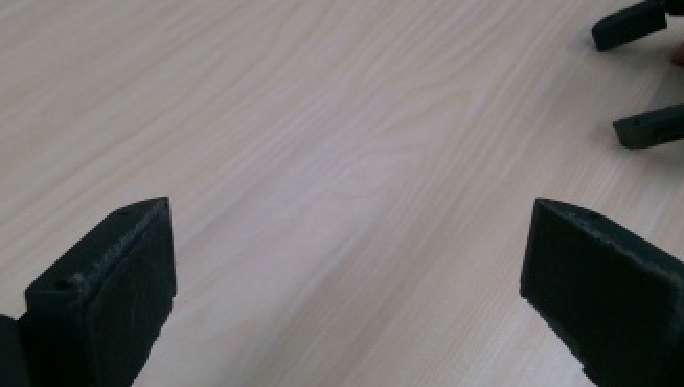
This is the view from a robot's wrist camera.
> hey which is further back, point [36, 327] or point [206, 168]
Point [206, 168].
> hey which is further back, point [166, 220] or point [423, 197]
Point [423, 197].
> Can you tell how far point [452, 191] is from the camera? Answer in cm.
26.2 centimetres.
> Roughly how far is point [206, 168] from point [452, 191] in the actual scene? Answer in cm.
14.0 centimetres.
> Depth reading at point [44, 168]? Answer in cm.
24.3 centimetres.
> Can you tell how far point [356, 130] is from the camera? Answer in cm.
27.7 centimetres.
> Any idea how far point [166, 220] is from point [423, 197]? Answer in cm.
18.5 centimetres.
